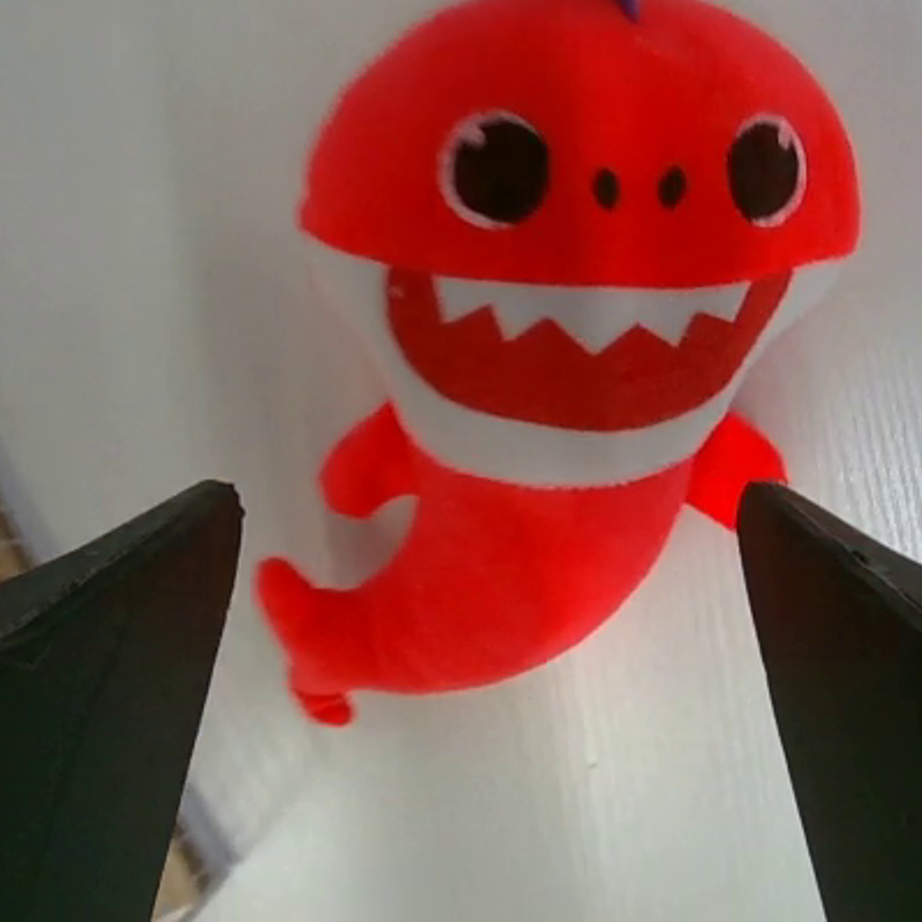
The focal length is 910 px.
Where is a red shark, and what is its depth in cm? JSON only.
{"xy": [584, 191], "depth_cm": 18.0}
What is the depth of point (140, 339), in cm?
30.4
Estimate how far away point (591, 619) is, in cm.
24.1
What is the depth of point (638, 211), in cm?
18.1
